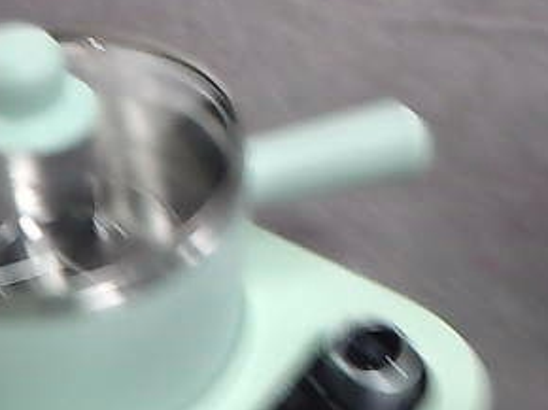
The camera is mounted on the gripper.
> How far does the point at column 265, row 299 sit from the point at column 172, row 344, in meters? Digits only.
0.088
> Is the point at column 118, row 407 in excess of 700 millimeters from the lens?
No
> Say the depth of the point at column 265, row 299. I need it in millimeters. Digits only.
382
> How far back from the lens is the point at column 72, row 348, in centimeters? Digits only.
27.3
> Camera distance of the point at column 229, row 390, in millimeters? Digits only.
344
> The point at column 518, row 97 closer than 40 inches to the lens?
Yes
